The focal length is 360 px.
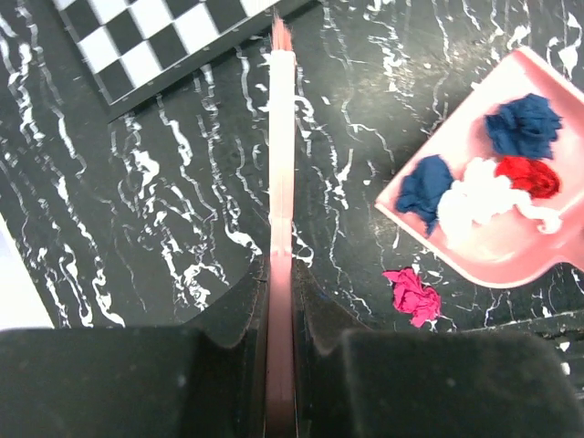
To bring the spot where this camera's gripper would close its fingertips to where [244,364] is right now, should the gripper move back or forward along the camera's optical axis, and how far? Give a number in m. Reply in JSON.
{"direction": "back", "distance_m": 0.085}

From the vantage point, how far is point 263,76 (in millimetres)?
374

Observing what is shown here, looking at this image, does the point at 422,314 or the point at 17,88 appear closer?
the point at 422,314

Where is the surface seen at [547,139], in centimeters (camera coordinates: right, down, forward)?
(18.2, -5.7, 24.5)

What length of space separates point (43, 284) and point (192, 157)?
0.294 m

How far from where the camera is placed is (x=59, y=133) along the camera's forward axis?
43.4 centimetres

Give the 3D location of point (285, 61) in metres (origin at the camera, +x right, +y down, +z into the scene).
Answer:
(0.000, -0.064, 0.143)

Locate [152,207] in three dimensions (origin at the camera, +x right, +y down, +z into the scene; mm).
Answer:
(-161, -18, 435)

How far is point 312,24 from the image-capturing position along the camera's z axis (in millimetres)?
353

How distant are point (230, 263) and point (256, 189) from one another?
98mm

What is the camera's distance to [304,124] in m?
0.379

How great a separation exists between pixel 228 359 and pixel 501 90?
0.278 meters

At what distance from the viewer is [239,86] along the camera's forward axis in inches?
15.00

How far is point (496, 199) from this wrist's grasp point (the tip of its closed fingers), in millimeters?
198

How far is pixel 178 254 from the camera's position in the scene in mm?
444

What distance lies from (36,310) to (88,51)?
36.5 centimetres

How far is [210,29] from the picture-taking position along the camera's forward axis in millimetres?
352

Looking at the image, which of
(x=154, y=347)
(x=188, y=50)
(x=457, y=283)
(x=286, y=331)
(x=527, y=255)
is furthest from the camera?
(x=457, y=283)

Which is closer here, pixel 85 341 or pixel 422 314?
pixel 85 341

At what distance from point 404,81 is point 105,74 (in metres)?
0.315

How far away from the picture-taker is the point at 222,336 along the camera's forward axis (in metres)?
0.069

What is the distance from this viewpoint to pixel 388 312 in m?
0.413

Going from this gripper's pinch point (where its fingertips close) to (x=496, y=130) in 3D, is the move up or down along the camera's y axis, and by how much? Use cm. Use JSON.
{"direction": "up", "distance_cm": 8.3}

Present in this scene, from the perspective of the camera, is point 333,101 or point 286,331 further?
point 333,101

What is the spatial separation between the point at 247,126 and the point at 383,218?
0.585 feet

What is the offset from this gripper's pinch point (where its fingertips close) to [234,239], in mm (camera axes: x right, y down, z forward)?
(-58, 3, 276)

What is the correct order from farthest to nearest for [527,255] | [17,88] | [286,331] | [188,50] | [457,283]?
[17,88], [457,283], [188,50], [527,255], [286,331]
